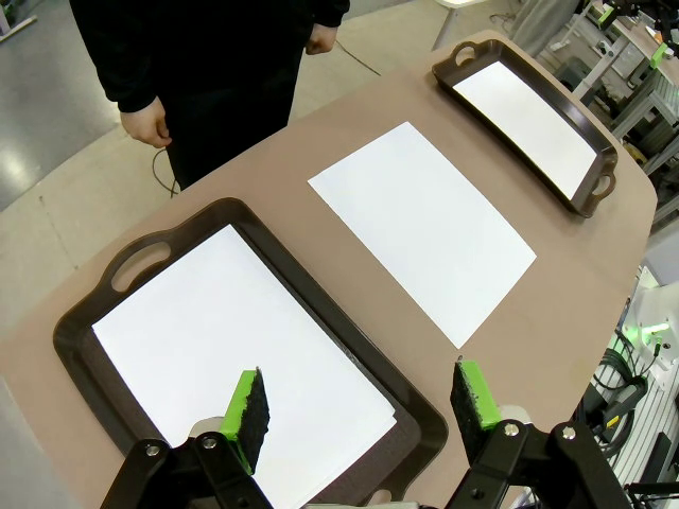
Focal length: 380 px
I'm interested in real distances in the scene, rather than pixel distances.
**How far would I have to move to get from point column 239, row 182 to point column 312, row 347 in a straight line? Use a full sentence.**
The straight-line distance between point column 239, row 182 and point column 312, row 347 is 23.2 cm.

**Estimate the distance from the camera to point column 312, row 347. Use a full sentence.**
The estimated depth of point column 312, row 347 from the camera is 42.5 cm.

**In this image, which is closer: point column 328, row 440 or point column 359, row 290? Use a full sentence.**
Between point column 328, row 440 and point column 359, row 290, the one more in the foreground is point column 328, row 440.

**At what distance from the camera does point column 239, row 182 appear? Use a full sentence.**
The camera is separated from point column 239, row 182 by 47.8 cm.

